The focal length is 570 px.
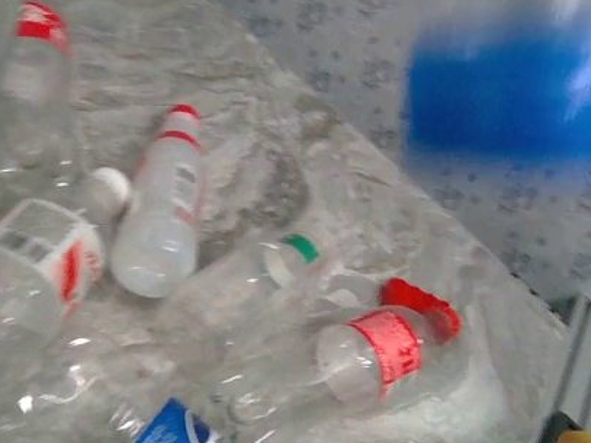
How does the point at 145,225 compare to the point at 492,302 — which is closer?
the point at 145,225

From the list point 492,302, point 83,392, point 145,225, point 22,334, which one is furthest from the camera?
point 492,302

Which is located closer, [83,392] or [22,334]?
[22,334]

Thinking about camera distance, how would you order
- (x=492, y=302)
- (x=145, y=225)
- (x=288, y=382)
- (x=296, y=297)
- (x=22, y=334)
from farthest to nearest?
(x=492, y=302)
(x=296, y=297)
(x=288, y=382)
(x=145, y=225)
(x=22, y=334)

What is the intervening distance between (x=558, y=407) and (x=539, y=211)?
244 mm

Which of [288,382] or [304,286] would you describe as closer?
[288,382]

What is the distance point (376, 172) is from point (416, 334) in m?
0.269

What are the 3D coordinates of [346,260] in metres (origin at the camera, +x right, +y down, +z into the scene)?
(0.046, 0.037, 0.532)

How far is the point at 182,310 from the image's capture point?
40.7 cm

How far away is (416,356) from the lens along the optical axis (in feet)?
1.361

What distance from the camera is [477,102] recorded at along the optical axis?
0.690 m

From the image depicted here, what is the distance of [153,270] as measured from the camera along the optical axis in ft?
1.210

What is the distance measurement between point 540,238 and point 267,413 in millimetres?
465

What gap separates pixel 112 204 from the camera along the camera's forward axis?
0.382 metres

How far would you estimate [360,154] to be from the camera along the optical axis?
66.1cm

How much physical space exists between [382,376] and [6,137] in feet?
1.007

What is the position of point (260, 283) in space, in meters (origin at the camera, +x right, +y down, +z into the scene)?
(-0.029, 0.051, 0.460)

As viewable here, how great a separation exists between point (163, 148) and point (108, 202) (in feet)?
0.249

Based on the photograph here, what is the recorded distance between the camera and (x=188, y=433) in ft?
0.951

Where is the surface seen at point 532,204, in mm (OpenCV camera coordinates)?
(281, -20, 701)

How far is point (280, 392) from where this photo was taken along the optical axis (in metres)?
0.405

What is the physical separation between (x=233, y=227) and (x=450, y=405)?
23.8 cm

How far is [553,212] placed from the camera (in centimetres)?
69.1
